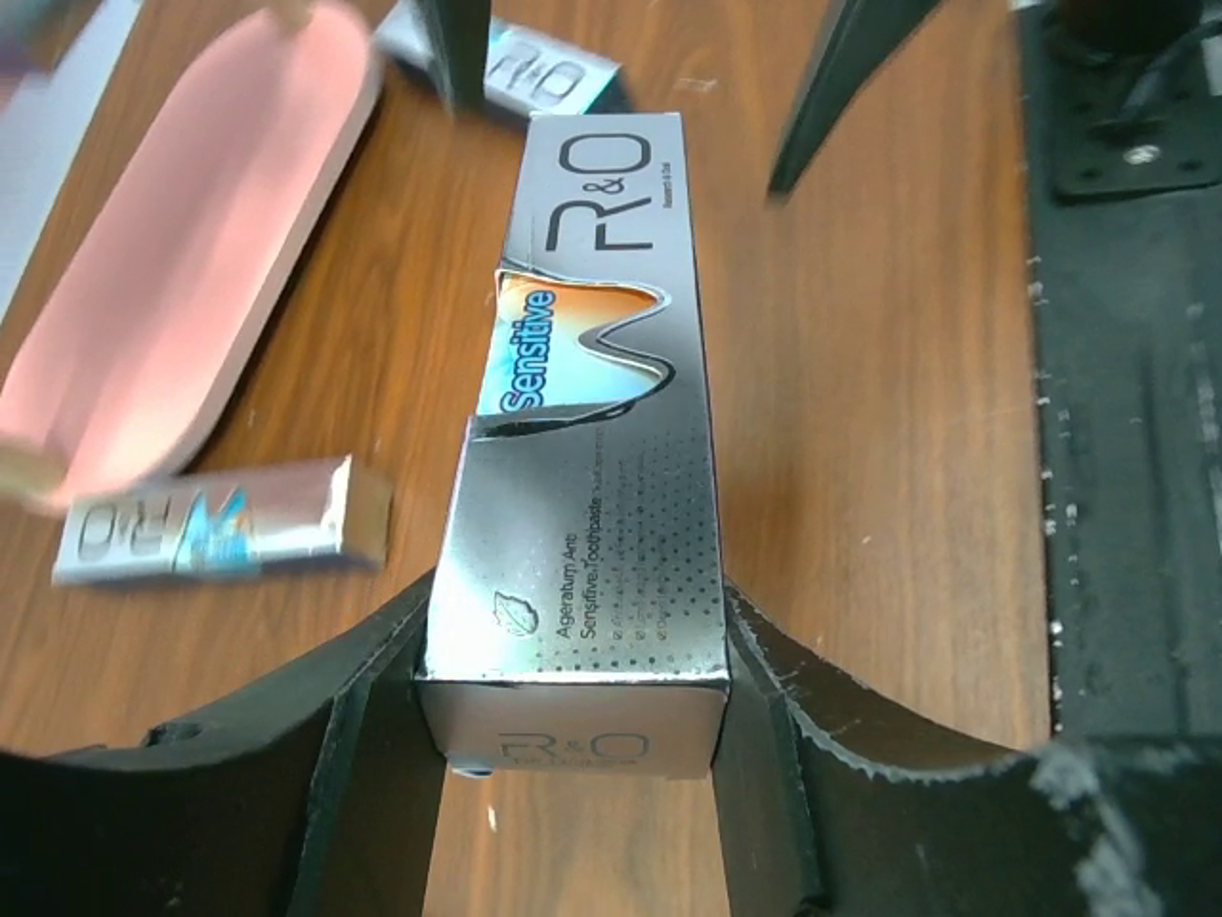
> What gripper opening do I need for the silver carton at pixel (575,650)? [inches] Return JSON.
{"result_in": 1.8}
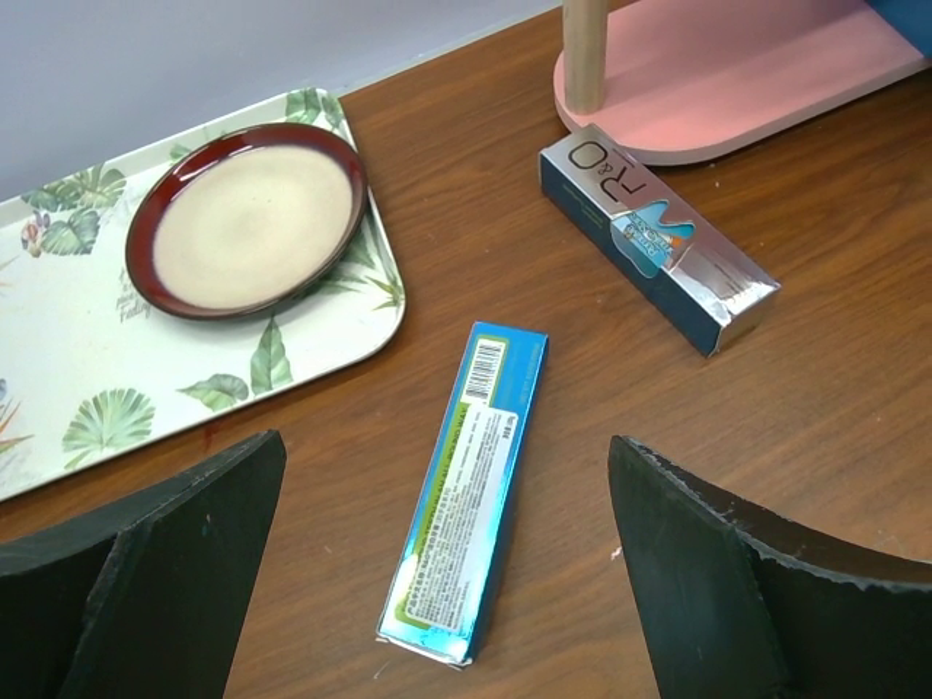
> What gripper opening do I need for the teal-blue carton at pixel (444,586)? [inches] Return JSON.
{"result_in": 2.0}
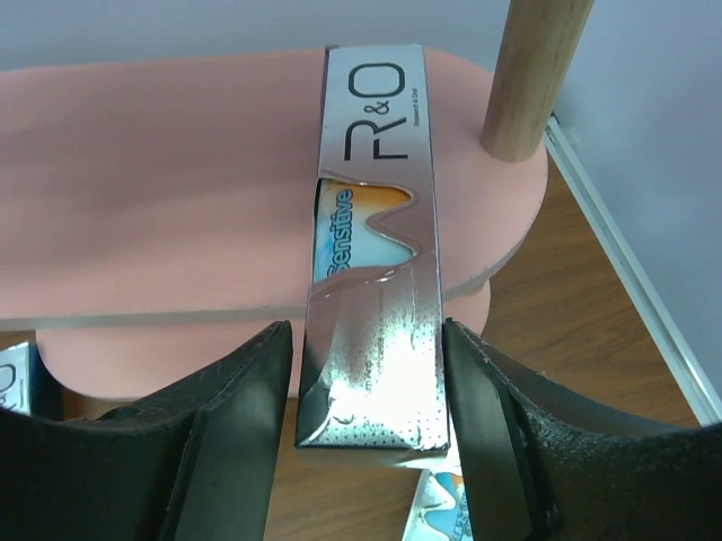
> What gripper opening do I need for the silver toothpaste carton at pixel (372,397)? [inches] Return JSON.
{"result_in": 1.8}
